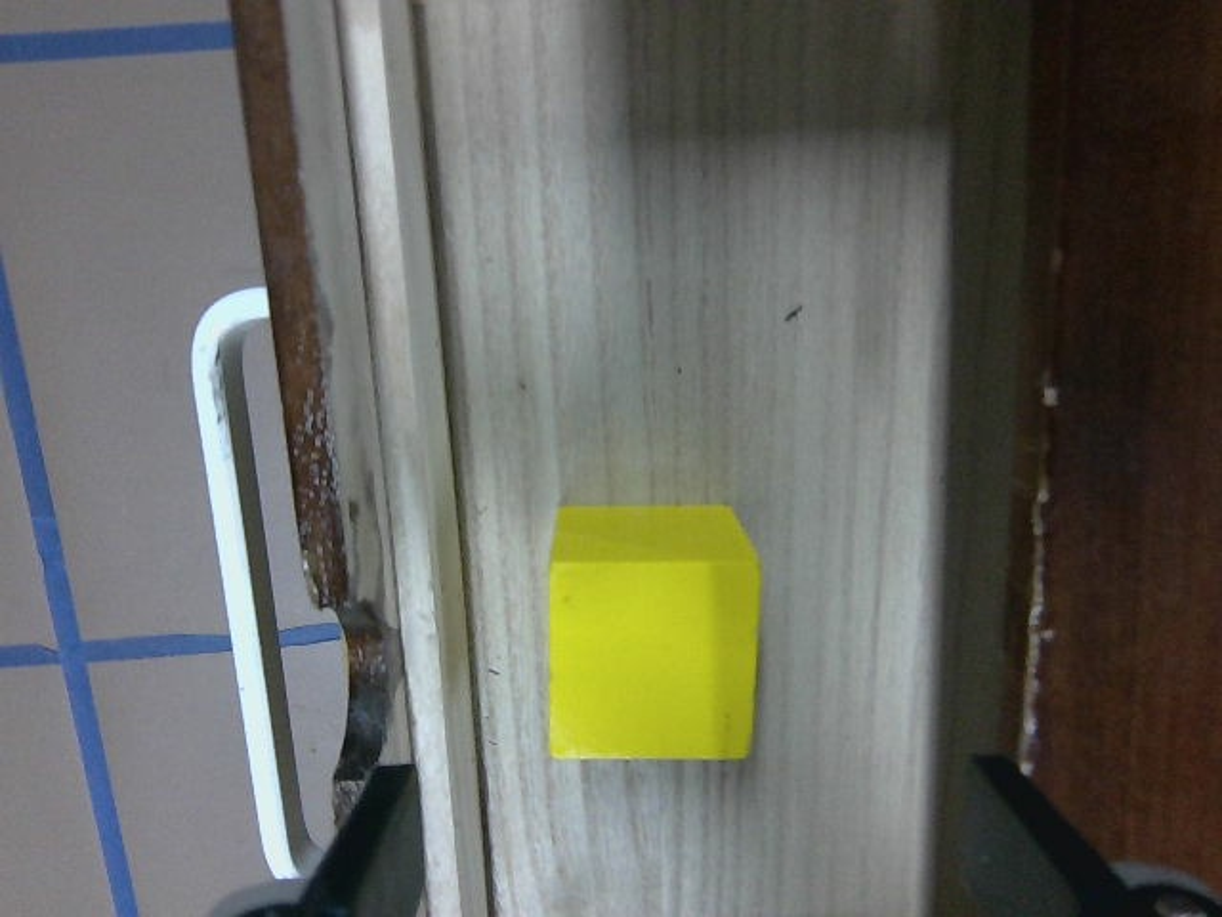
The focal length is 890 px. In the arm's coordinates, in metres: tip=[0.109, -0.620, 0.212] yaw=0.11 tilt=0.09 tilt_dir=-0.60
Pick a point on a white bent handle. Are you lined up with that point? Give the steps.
White bent handle: pixel (291, 851)
Spot straight below the gripper: (656, 673)
Offset right in the picture ≈ -0.097 m
Offset up in the picture ≈ -0.056 m
Picture right, in the arm's axes = (cos(yaw), sin(yaw)) = (cos(0.11), sin(0.11)) = (0.994, 0.110)
Picture up, in the arm's axes = (-sin(yaw), cos(yaw)) = (-0.110, 0.994)
Move = offset right × picture right + offset up × picture up = -0.097 × (0.994, 0.110) + (-0.056) × (-0.110, 0.994) = (-0.090, -0.066) m
New position = tip + move = (0.109, -0.620) + (-0.090, -0.066) = (0.019, -0.686) m
Length of the move = √((-0.090)² + (-0.066)²) = 0.112 m
Lined up (within 0.02 m)? 0.112 ≥ 0.02, so no
